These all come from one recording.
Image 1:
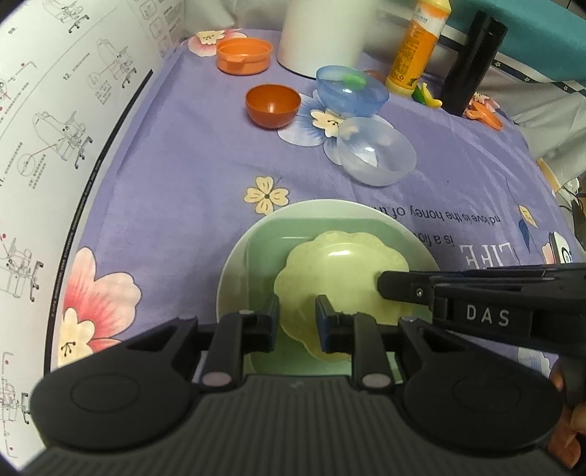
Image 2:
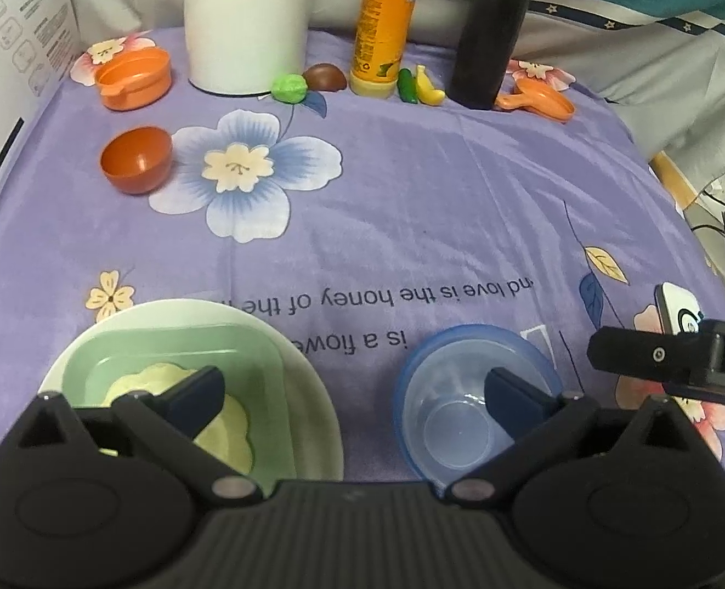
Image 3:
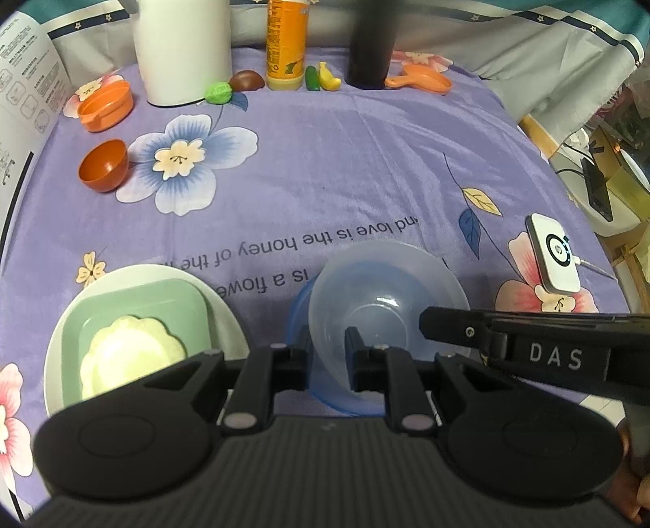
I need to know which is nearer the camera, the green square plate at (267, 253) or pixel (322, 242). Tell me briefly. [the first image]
Pixel (322, 242) is in front.
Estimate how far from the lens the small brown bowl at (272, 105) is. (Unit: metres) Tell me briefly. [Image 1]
About 0.309 metres.
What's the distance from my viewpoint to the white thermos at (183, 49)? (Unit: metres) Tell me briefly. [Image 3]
0.287 metres or so.
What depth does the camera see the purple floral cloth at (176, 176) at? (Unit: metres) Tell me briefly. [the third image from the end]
0.250 metres or so.
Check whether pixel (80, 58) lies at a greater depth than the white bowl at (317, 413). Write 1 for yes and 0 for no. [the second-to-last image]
1
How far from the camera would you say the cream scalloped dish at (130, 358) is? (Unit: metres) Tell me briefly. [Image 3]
Roughly 0.181 metres from the viewpoint.
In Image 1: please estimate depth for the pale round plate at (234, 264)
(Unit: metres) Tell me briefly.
Estimated at 0.196 metres.
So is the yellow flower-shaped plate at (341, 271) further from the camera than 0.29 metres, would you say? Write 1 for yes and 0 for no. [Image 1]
0
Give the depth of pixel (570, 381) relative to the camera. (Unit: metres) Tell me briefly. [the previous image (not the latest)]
0.268 metres or so.
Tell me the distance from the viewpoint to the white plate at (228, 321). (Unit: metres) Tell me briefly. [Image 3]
I'd estimate 0.199 metres.
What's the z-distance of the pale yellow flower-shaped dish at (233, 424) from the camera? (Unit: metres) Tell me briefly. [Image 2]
Somewhere near 0.208 metres.
